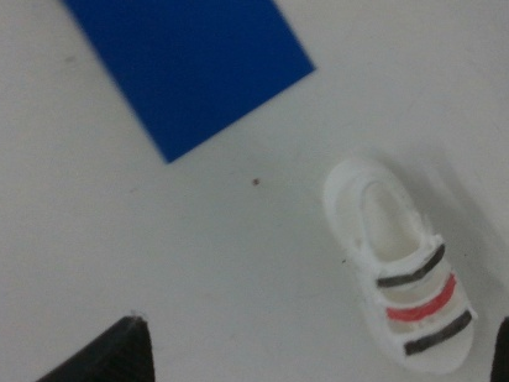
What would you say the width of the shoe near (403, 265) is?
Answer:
5.4 cm.
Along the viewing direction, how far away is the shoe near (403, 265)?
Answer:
28.3 cm.
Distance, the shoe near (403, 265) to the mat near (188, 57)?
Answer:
16.8 cm.
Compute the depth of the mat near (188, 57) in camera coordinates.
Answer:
32.0 cm.
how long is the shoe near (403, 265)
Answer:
12.9 cm.
